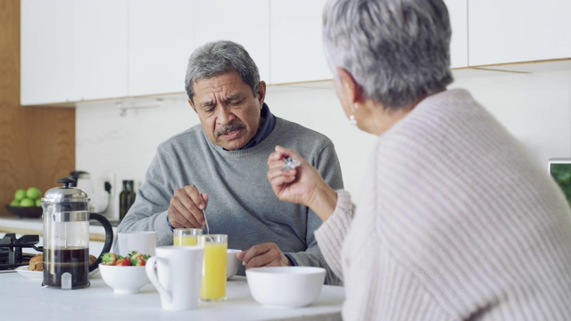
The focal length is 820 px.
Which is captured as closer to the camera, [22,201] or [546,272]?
[546,272]

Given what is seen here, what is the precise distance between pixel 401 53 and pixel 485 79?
1.99m

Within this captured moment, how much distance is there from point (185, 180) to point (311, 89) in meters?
1.39

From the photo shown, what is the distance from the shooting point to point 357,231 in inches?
51.4

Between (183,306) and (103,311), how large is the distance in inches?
5.9

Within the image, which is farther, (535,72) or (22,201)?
(22,201)

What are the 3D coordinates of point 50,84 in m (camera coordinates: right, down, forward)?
(-1.35, -0.44, 4.71)

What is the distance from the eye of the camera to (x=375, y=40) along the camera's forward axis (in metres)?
1.35

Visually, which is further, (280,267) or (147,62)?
(147,62)

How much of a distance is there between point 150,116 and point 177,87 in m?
0.76

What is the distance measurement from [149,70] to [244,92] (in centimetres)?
176

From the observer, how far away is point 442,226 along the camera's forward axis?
123 cm

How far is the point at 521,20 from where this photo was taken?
9.00 feet

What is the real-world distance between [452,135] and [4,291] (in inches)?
42.1

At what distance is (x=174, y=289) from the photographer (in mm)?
1566

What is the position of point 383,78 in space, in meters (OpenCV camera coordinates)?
(0.16, -0.14, 1.37)

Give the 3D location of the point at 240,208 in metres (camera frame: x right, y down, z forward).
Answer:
(-0.13, 0.14, 2.45)

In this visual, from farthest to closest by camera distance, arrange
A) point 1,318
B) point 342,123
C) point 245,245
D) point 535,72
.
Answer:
point 342,123, point 535,72, point 245,245, point 1,318

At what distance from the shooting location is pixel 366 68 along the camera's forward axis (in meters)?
1.38

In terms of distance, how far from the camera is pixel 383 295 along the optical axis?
1.26 m

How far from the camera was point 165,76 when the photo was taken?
4.00 meters

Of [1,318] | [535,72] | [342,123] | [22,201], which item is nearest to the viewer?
[1,318]

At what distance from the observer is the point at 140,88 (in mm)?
4133
